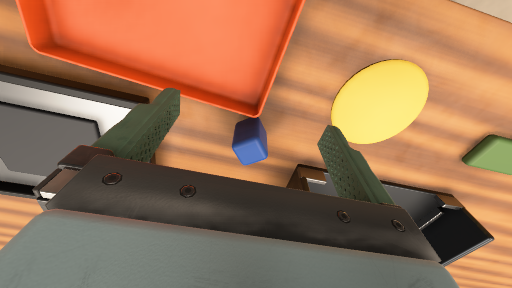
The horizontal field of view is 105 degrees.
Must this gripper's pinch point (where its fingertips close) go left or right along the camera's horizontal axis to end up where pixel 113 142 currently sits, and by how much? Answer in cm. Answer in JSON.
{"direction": "left", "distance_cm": 5.8}

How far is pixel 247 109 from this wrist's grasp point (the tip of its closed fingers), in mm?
77

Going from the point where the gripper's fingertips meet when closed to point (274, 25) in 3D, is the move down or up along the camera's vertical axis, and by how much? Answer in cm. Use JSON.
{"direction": "up", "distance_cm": 9.5}

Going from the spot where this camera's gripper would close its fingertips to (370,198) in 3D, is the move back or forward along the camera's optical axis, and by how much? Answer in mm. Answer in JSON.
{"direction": "back", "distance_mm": 55}

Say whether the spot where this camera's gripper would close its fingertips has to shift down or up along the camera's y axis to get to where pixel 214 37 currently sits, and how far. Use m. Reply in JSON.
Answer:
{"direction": "up", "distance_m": 0.087}

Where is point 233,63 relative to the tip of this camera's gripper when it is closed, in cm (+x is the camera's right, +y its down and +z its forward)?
(-2.3, -6.7, 5.9)

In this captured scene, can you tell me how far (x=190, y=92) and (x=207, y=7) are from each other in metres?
0.08

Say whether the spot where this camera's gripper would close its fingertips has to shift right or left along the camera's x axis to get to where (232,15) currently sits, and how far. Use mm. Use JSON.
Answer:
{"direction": "left", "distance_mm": 21}

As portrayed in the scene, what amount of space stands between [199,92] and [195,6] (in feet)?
0.26

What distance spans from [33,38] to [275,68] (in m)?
0.22

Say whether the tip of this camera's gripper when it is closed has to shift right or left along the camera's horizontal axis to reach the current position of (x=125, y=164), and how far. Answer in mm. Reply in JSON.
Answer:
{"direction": "left", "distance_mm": 39}

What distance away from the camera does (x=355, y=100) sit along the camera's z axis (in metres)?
0.23

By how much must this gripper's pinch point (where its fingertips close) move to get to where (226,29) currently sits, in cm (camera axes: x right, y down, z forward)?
(-2.8, -9.2, 4.1)

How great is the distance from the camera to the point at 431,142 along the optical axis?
27.5 cm

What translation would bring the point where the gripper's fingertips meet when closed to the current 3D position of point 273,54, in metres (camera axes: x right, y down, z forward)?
(0.019, -0.074, 0.053)

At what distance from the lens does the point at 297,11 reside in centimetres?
16.2

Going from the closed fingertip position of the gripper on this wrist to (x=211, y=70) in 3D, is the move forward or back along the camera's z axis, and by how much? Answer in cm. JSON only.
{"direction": "forward", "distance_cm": 6.4}

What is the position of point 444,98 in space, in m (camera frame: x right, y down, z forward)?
(0.225, -0.054, 0.237)

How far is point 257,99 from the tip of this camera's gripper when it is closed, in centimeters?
8.9

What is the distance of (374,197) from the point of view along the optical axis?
9.8cm
